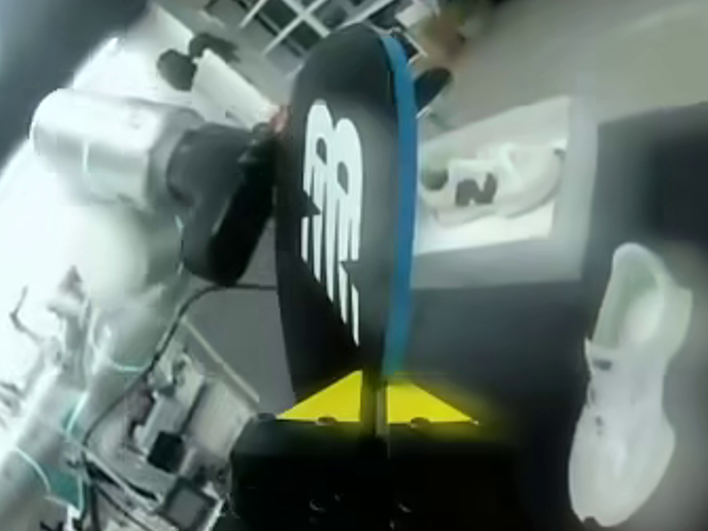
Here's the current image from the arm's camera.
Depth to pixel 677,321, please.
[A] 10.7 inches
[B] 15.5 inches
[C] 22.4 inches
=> [B]
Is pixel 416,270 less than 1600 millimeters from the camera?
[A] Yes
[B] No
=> [A]
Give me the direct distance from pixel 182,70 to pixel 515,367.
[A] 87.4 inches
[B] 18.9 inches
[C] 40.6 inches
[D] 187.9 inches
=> [D]
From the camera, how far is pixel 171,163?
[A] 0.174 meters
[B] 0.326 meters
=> [B]
